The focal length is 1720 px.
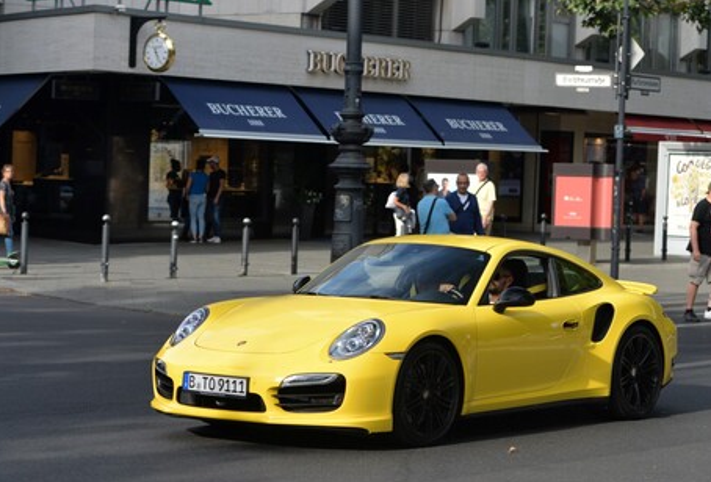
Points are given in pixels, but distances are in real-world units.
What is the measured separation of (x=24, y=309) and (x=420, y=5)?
73.6ft

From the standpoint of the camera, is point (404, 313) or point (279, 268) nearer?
point (404, 313)

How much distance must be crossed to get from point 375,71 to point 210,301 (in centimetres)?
1646

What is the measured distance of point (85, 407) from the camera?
12.0 m

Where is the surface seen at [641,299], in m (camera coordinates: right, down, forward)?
(2.07, 0.43, 12.42)

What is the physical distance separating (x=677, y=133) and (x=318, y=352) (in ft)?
124

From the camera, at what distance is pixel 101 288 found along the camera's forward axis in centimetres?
2406

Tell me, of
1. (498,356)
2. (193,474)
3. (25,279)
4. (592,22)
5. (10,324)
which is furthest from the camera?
(592,22)

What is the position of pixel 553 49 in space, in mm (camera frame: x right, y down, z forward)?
(5168, -5004, 44890)

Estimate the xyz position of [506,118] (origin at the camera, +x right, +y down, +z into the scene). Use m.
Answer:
(3.66, -2.97, 41.61)

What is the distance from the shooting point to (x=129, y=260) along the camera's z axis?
30.2 metres

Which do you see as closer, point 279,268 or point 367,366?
point 367,366

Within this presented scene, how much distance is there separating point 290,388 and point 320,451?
52cm

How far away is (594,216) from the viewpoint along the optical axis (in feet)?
104

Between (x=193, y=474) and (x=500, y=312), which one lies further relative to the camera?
(x=500, y=312)

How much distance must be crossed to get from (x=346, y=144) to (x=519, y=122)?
24.3m

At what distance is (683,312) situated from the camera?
80.4ft

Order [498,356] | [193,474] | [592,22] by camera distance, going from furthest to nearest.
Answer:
[592,22]
[498,356]
[193,474]

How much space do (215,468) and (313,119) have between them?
2669 centimetres

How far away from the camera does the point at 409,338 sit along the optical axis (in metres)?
10.3

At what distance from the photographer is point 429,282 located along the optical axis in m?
11.2

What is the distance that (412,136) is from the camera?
37.9m

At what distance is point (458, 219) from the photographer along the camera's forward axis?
23.3 m
